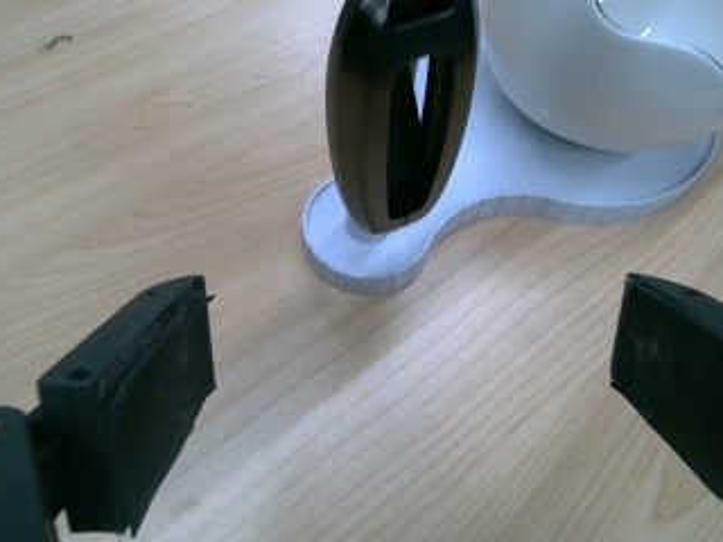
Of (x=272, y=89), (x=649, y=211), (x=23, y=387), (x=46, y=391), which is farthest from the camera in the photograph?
(x=272, y=89)

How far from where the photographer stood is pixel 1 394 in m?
0.185

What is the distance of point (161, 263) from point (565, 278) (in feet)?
0.599

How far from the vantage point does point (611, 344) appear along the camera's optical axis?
0.687ft

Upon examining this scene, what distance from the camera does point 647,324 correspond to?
9.0 centimetres

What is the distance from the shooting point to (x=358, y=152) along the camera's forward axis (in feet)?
0.439

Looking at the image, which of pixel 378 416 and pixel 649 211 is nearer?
pixel 378 416

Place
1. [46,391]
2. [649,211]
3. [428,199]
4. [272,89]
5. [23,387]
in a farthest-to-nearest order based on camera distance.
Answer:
[272,89], [649,211], [23,387], [428,199], [46,391]

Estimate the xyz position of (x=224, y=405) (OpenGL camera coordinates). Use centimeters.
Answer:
(-5.3, -5.2, -18.8)

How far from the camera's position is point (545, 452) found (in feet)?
0.612

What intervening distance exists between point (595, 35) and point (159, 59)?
0.751 feet

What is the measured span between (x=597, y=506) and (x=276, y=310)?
144mm

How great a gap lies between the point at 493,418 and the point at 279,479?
0.085 meters

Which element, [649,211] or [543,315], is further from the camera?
[649,211]

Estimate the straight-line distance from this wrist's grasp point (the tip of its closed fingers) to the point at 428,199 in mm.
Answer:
62

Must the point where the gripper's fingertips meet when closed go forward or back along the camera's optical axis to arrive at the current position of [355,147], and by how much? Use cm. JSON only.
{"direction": "forward", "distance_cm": 2.0}

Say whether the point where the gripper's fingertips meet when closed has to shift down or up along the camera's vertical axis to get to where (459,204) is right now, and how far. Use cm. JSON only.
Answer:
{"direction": "up", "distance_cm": 3.7}

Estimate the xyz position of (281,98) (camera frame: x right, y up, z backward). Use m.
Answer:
(-0.044, 0.096, -0.269)

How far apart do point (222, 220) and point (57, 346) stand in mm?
86

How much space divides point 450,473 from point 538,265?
0.102 metres

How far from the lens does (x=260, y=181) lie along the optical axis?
241mm

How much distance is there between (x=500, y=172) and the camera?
236mm

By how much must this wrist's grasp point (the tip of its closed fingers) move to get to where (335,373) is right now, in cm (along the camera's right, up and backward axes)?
(-2.0, -3.5, -8.4)

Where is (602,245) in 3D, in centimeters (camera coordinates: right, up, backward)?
(11.5, 1.3, -23.4)

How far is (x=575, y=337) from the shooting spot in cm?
21.0

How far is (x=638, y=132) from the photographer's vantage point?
198 mm
